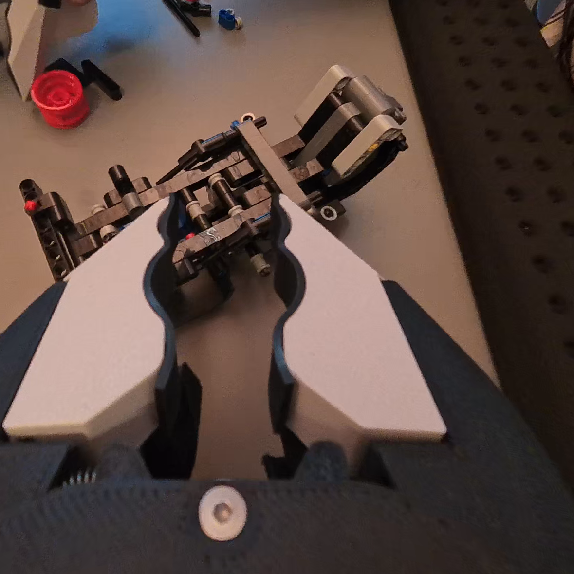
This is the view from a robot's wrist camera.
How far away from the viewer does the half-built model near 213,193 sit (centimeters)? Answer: 17.9
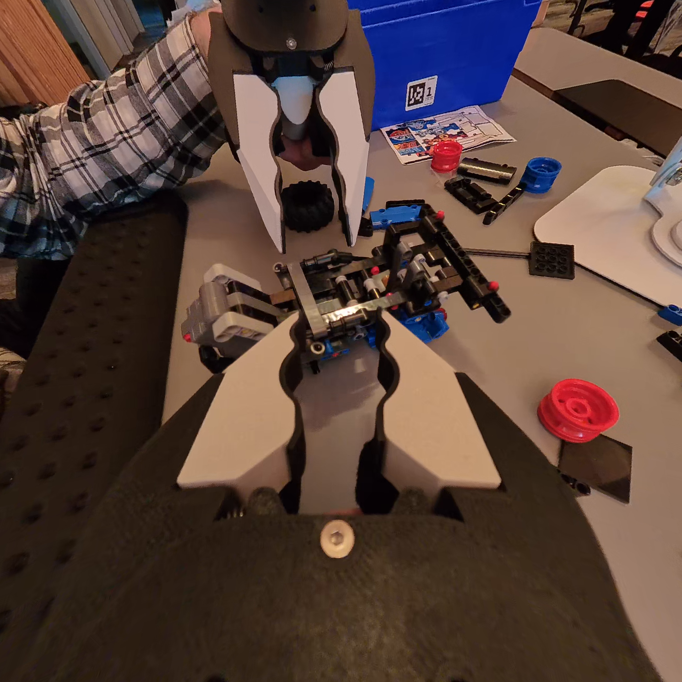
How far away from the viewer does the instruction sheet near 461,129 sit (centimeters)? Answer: 37.5
